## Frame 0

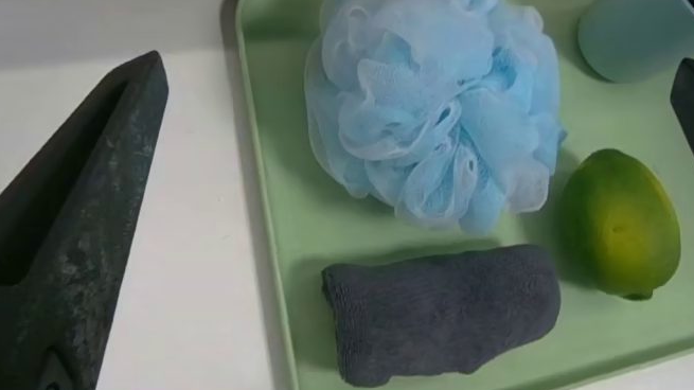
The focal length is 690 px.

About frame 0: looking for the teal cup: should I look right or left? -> Right.
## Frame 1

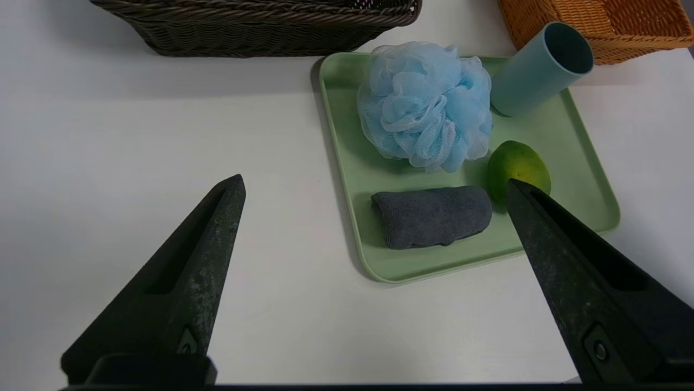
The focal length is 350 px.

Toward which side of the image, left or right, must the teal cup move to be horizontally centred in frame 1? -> Left.
